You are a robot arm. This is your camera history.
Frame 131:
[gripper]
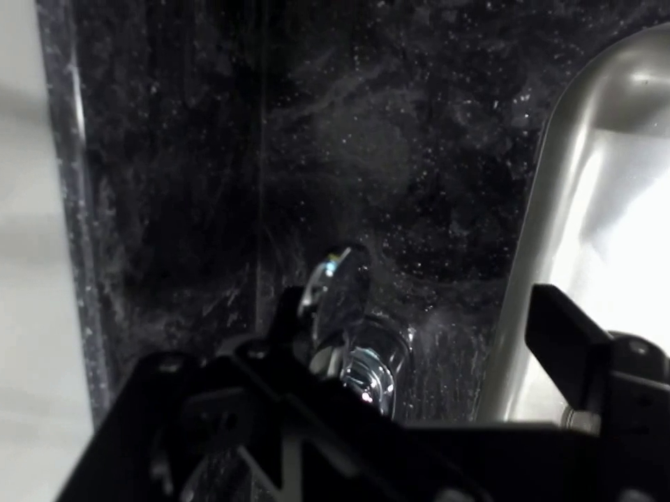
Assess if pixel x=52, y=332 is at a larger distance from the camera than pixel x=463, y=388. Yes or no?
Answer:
no
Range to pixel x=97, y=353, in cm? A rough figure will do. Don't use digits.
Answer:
seventeen centimetres
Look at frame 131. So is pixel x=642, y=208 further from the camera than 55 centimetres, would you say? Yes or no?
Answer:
no
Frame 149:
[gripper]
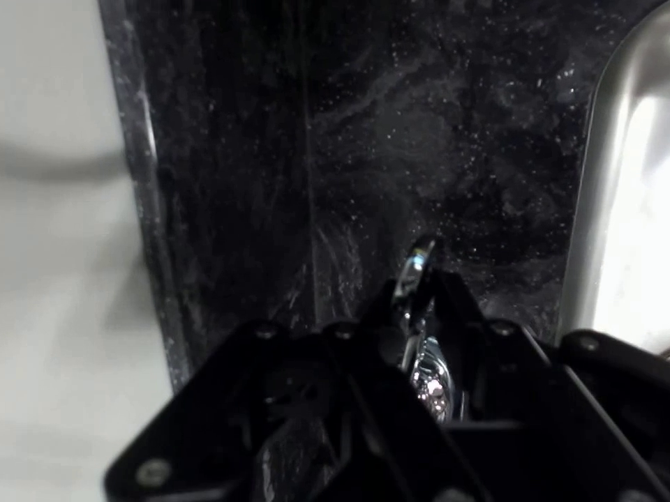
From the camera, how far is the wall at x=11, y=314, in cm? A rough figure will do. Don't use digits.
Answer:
twelve centimetres
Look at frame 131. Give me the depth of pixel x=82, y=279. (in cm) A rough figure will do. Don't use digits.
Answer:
sixteen centimetres
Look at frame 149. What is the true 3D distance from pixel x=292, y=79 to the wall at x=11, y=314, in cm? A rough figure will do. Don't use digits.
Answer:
fifteen centimetres
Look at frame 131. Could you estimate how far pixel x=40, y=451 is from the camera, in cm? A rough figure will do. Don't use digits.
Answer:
sixteen centimetres
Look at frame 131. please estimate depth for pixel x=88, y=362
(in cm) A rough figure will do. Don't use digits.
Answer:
seventeen centimetres
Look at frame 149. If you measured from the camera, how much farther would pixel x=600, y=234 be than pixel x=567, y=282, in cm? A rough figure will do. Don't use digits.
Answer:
nine centimetres
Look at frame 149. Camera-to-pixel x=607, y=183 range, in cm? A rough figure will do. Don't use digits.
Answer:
thirty-one centimetres
